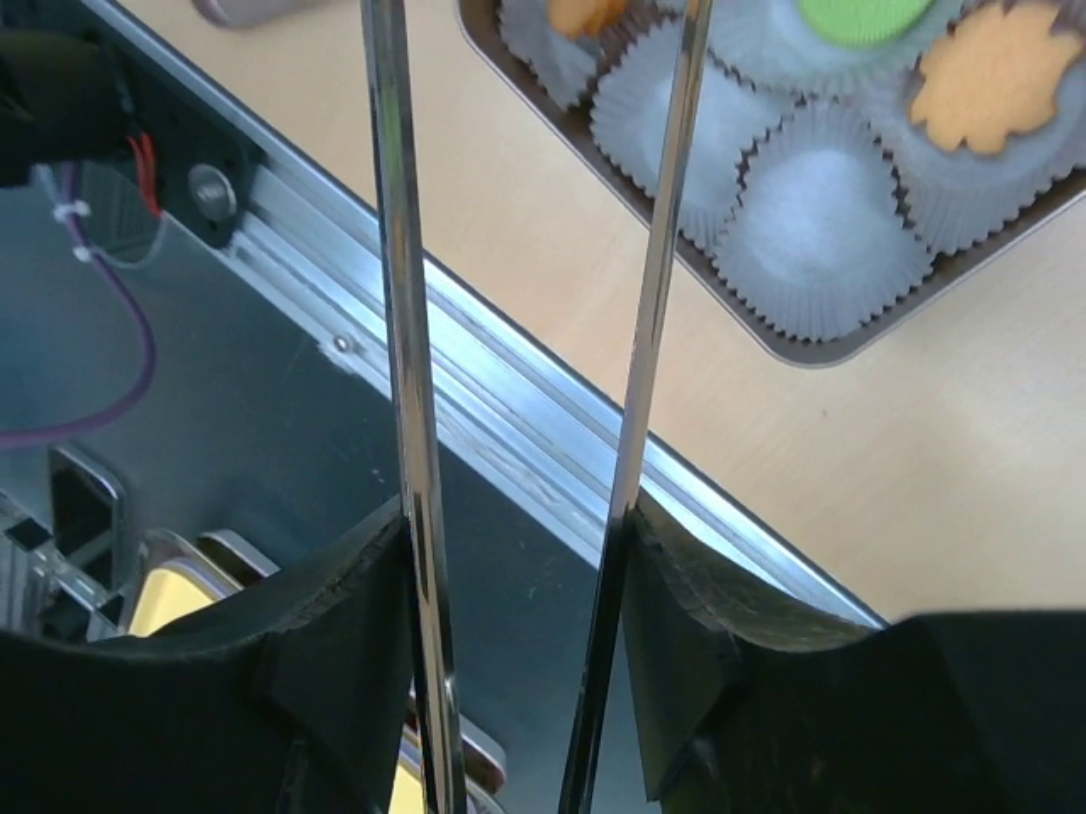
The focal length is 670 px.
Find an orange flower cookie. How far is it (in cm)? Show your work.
Pixel: (993, 75)
Endpoints: (955, 31), (1039, 127)
Size in pixels = sqrt((1039 - 955)^2 + (127 - 31)^2) = 128 px
Actual size ≈ 3.9 cm
Depth = focal length * actual size / size in pixels = 670 * 3.9 / 128 = 20.4 cm
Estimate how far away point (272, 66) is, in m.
0.32
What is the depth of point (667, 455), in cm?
32.9
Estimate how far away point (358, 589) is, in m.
0.09
